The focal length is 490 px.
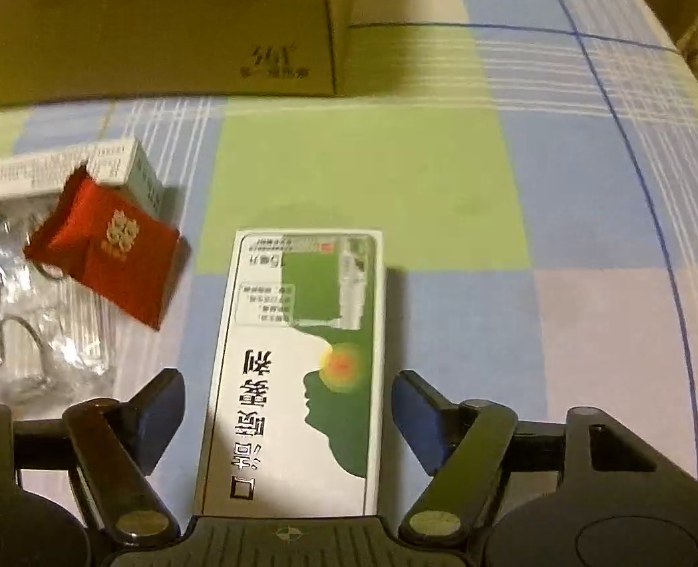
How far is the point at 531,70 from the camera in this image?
26.2 cm

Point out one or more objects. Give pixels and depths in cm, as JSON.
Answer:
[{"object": "red pouch", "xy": [107, 253], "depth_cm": 17.8}, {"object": "green box", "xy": [303, 367], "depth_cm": 13.0}]

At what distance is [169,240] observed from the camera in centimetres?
20.5

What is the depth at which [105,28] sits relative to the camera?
0.691ft

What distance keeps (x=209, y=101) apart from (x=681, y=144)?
27.7 cm

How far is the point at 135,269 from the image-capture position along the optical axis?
0.19m

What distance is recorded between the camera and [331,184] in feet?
0.76

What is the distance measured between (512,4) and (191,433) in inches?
12.70

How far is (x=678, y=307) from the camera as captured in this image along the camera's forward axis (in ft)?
0.64

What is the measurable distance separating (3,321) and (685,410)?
29.8 cm

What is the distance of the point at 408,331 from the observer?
19.8 centimetres

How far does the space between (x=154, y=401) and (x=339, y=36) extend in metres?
0.20

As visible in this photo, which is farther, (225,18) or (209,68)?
(209,68)

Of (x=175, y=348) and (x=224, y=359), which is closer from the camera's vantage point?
(x=224, y=359)

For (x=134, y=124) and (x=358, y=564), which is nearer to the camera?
(x=358, y=564)

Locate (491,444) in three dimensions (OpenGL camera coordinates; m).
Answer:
(0.026, -0.028, -0.083)

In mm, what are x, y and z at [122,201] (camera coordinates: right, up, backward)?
(-89, 32, -182)

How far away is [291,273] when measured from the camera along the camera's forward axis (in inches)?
5.67
